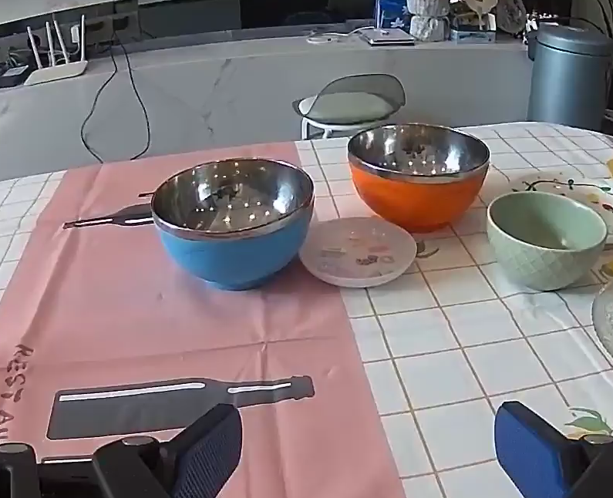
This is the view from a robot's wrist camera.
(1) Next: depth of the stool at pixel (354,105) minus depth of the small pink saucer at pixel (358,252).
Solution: About 94.4 cm
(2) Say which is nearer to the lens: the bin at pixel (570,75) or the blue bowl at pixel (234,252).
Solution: The blue bowl
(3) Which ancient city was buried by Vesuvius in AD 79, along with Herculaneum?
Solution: Pompeii
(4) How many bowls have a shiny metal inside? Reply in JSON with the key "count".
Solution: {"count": 2}
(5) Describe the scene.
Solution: A table with a white grid-patterned cloth and a pink covering holds blue, orange and green bowls along with a small printed plate. Behind it are a stool, a grey bin and a low marbled surface with a white router near its left end. Two dark gripper fingers with blue pads show at the bottom.
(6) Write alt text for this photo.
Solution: Colourful bowls and a small plate sit on a covered table in front of a robot gripper.
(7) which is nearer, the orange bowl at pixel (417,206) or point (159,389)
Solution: Point (159,389)
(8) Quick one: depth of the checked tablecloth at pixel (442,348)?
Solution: About 36.9 cm
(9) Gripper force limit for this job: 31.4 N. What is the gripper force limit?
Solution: 31.4 N
